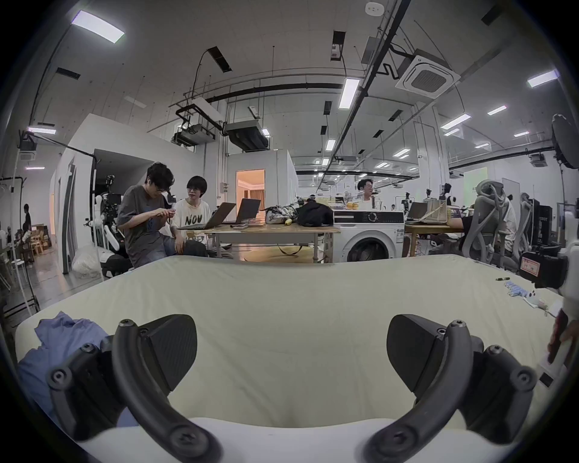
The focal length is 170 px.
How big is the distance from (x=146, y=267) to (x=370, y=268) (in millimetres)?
1145

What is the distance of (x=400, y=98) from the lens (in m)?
4.113

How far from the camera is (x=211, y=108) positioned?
3.163 m

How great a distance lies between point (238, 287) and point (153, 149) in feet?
16.600

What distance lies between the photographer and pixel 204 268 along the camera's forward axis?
767 millimetres

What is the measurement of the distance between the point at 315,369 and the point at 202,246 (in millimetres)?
1324

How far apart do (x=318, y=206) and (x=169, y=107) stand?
575.9 cm

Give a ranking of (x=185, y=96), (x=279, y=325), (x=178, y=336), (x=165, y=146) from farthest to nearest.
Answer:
1. (x=165, y=146)
2. (x=185, y=96)
3. (x=279, y=325)
4. (x=178, y=336)

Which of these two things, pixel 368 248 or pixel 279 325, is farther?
pixel 368 248

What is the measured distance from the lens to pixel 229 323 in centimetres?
37.1

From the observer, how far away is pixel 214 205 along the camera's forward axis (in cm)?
555.3

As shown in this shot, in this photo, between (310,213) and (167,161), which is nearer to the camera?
(310,213)

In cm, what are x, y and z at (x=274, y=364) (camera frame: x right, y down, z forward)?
(-2.8, 24.1, 25.0)

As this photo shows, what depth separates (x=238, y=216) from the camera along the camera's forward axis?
1308mm

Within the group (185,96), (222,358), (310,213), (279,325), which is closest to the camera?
(222,358)

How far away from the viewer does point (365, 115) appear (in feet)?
19.226

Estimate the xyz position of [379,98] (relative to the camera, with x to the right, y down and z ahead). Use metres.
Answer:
(3.285, -4.886, 4.466)

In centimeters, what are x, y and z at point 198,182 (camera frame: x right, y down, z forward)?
(-92.1, -50.0, 153.0)

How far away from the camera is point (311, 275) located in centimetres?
72.0

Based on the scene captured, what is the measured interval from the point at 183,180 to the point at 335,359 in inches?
232.19

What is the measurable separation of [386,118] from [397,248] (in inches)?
305.12

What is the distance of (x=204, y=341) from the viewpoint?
0.291 metres

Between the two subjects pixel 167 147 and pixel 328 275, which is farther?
pixel 167 147
